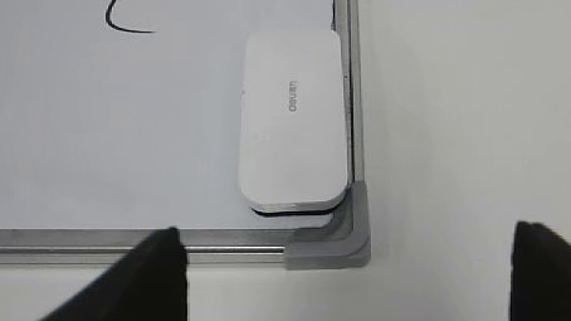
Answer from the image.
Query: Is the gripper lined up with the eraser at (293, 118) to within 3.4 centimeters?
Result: no
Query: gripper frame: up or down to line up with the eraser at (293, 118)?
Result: down
